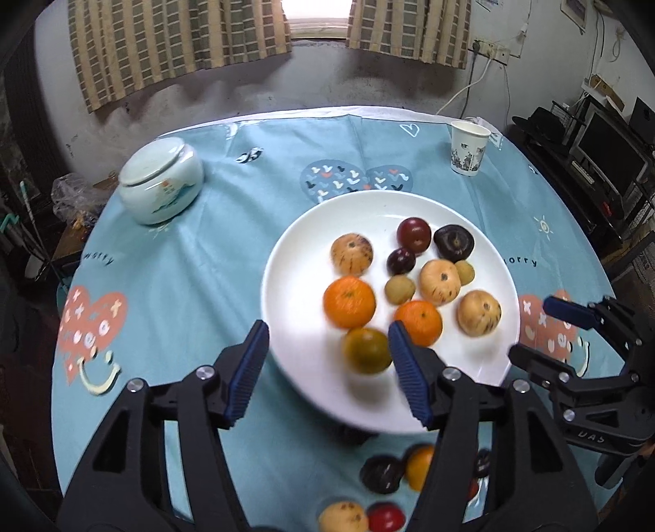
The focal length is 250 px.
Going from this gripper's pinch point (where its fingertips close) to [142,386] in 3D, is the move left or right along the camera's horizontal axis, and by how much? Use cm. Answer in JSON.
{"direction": "left", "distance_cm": 6.3}

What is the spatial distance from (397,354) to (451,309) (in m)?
0.157

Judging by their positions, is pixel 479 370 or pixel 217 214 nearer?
pixel 479 370

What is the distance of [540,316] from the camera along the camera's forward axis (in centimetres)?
22.3

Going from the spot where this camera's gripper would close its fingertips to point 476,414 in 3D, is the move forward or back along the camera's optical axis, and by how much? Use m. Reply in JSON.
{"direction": "back", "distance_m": 0.077}

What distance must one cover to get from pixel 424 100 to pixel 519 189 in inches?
30.25

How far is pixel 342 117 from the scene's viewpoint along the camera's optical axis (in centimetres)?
45.1

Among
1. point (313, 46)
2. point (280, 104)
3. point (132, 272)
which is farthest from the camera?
point (280, 104)

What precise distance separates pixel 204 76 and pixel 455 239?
3.309 ft

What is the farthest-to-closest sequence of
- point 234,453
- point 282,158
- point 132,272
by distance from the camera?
point 282,158 > point 132,272 > point 234,453

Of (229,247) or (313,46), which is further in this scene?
(313,46)

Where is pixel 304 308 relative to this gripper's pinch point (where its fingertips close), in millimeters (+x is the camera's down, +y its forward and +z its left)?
(11, 98, 21)

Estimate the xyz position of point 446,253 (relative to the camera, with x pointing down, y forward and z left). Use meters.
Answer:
(-0.007, 0.247, -0.127)

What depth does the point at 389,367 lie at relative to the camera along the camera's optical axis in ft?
0.654

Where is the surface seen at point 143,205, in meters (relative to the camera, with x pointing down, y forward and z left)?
(-0.071, 0.259, 0.240)

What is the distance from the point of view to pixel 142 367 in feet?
0.614

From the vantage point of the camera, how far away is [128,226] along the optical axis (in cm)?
29.2

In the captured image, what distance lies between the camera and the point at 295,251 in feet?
0.819

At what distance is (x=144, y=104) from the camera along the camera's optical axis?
687 mm

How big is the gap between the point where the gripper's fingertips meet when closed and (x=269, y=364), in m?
0.102

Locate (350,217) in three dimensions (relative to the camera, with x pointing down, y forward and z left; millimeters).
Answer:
(-47, 283, -26)

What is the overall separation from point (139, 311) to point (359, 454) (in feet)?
0.875

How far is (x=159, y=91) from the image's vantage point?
666 mm

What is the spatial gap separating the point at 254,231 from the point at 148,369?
0.199 metres

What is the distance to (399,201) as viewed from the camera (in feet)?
0.950
